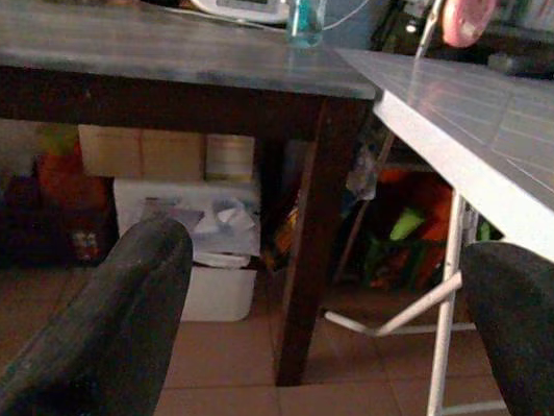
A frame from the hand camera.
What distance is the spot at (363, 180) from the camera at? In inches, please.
Roughly 37.1in.

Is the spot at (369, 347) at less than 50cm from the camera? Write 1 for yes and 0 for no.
0

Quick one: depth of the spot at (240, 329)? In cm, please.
Roughly 106.4cm.

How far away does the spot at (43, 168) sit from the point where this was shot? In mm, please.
Roughly 1102mm.

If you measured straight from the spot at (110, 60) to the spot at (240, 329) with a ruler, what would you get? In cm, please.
Roughly 73.2cm.

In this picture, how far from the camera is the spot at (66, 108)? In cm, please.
Roughly 56.2cm.

